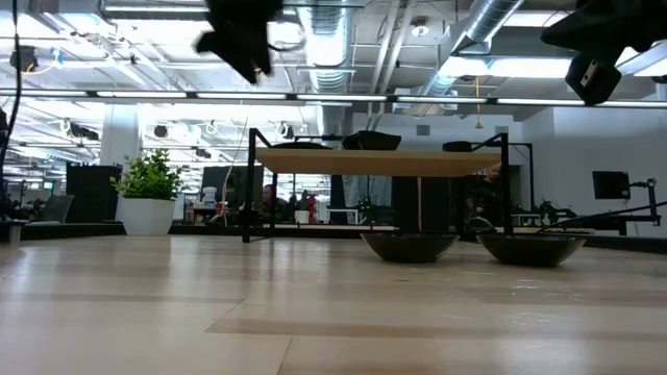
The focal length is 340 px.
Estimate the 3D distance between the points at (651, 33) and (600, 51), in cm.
4.4
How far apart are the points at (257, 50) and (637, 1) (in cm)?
39.2
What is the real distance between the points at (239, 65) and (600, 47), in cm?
42.0
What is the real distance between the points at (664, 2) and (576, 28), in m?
0.076
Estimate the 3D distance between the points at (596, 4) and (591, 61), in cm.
9.2
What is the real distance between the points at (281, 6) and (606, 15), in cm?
37.7
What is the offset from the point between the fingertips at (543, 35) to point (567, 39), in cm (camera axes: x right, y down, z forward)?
2.2, 0.5, -0.5
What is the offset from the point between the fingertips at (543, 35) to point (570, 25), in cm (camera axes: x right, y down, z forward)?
1.9, -0.5, -1.4
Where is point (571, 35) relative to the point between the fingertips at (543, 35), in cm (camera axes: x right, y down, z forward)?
2.2, 0.5, -1.2
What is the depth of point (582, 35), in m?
0.360
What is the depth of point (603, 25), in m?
0.335
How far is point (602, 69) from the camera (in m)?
0.402
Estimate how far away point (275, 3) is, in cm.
46.5
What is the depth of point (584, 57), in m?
0.422
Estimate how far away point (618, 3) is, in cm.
33.7
